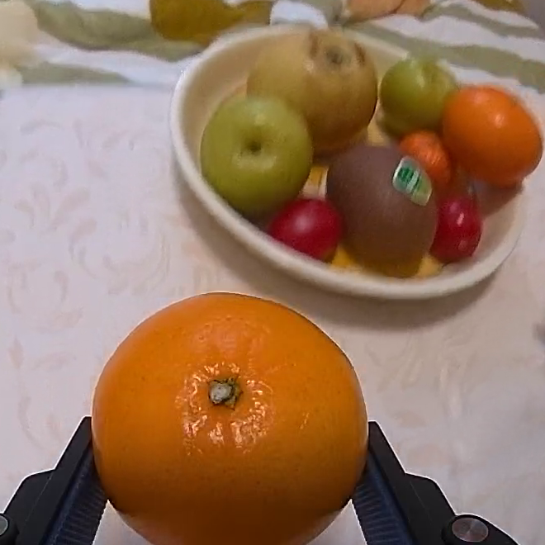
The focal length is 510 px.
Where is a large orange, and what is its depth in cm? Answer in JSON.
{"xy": [228, 411], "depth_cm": 8.6}
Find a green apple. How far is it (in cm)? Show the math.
Pixel: (256, 146)
Edges: (216, 110), (298, 193)
Size in pixels = √((298 - 216)² + (193 - 110)²) = 117 px
Real size ≈ 5.3 cm
Depth = focal length × real size / size in pixels = 510 × 5.3 / 117 = 23.1 cm
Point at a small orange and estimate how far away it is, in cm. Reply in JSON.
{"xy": [490, 131], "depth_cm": 22.3}
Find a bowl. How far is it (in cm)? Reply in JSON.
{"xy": [219, 72], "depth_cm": 27.8}
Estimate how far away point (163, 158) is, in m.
0.272
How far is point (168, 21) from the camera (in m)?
0.602
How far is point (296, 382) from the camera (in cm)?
9.1
